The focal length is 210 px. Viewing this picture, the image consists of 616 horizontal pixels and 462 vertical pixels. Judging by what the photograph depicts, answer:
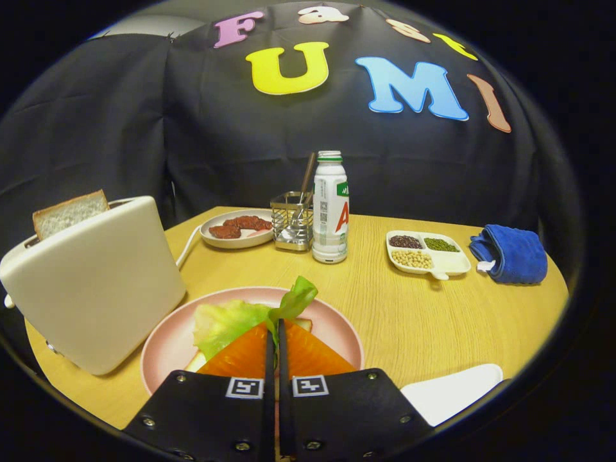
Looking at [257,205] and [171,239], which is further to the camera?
[257,205]

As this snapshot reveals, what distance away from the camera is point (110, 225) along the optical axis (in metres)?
0.133

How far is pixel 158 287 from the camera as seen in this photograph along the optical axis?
0.656ft

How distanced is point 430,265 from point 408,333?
0.154 metres

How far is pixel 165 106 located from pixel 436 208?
1184mm

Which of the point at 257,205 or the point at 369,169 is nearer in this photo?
the point at 369,169

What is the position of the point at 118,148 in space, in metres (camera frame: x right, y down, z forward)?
(-0.713, -0.392, 0.498)

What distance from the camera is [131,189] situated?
600mm

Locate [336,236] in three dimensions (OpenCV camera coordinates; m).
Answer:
(0.046, 0.010, 0.334)

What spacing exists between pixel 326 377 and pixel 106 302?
0.690 ft

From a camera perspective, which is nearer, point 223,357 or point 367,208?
point 223,357

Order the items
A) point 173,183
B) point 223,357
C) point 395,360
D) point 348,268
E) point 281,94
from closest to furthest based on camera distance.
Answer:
point 223,357 → point 395,360 → point 348,268 → point 281,94 → point 173,183

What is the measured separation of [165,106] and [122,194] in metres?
0.508

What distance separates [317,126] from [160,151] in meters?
0.680

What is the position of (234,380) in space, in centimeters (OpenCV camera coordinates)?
(-2.6, 6.7, 5.7)

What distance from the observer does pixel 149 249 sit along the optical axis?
0.621ft

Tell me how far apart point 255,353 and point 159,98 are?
113.0cm

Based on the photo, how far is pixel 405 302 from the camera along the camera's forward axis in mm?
246

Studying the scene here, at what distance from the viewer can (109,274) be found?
0.423ft

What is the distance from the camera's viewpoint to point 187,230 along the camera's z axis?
528mm

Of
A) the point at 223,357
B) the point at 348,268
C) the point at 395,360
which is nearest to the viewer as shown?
the point at 223,357

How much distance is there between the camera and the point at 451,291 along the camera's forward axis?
0.816 feet

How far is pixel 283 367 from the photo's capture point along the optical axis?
0.256 feet
